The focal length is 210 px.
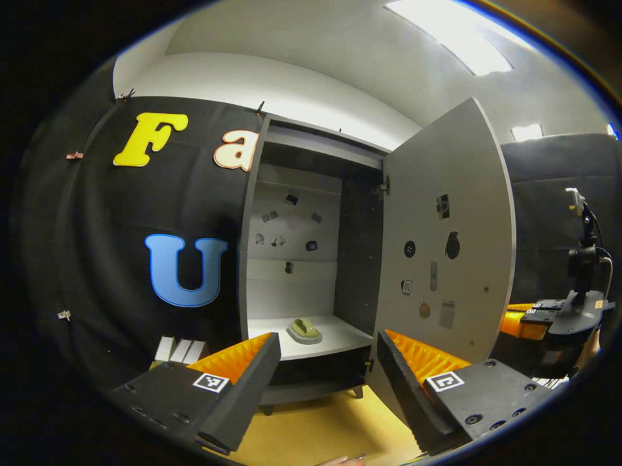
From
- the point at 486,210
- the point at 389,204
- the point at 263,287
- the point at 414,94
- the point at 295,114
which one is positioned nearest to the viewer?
the point at 486,210

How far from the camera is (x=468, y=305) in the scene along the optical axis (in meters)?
0.284

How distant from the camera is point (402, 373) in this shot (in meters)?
0.078

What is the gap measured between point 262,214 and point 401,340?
2.124ft

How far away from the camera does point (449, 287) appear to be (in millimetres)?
332

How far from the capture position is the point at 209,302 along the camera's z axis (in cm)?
71.8

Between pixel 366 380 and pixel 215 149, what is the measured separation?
3.777ft

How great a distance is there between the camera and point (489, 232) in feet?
0.873

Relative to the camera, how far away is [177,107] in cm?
64.9

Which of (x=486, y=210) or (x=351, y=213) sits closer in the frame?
(x=486, y=210)

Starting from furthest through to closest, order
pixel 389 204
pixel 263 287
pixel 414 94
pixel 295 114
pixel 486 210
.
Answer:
pixel 414 94
pixel 295 114
pixel 263 287
pixel 389 204
pixel 486 210

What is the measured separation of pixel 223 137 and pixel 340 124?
0.851 m

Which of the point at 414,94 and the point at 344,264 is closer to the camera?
the point at 344,264

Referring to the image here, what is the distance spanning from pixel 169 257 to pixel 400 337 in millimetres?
805

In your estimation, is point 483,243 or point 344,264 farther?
point 344,264

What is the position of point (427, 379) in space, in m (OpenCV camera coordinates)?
(0.054, 0.080, 0.063)

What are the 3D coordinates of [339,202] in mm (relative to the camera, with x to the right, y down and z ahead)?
(115, -141, 822)

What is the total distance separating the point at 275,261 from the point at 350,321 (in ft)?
1.171

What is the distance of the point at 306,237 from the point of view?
761 mm

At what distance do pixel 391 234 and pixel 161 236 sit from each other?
2.590 ft

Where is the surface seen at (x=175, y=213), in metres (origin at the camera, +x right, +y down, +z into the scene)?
(-0.524, -0.084, 0.678)

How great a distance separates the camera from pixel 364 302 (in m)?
0.594

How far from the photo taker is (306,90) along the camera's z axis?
1180 mm
